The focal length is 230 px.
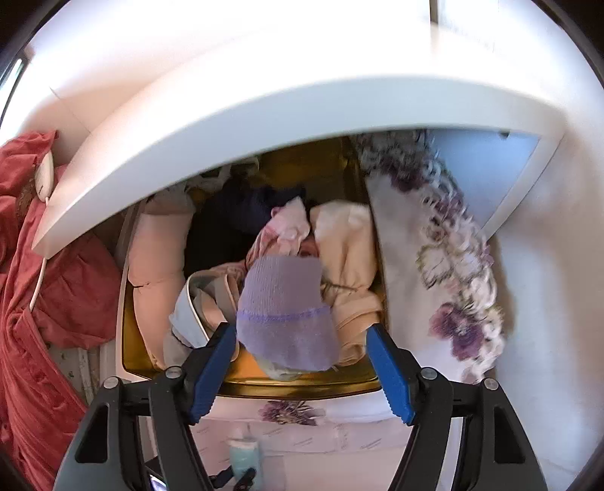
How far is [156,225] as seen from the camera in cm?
22.2

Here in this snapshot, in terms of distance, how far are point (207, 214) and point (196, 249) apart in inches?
1.79

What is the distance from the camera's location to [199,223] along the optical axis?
260 mm

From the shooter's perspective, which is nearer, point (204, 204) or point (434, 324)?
point (434, 324)

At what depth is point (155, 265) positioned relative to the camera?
8.74 inches

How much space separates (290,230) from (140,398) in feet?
0.522

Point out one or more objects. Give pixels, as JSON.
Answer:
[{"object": "golden bin", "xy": [302, 383]}, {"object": "purple knit hat", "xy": [283, 302]}]

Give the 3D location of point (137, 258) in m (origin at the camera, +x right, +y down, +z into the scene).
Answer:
(-0.187, -0.003, 0.217)

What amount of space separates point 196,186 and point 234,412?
286 mm

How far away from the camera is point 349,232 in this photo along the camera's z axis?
7.66 inches

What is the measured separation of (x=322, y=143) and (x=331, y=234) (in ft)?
0.553

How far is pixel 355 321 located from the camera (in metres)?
0.176

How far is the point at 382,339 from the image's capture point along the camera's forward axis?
96 mm

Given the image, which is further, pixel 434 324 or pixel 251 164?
pixel 251 164

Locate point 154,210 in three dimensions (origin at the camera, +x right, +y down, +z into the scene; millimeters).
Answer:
(-169, -58, 225)

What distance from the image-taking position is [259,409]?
208 mm

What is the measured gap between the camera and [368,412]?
189mm

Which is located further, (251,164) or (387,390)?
(251,164)
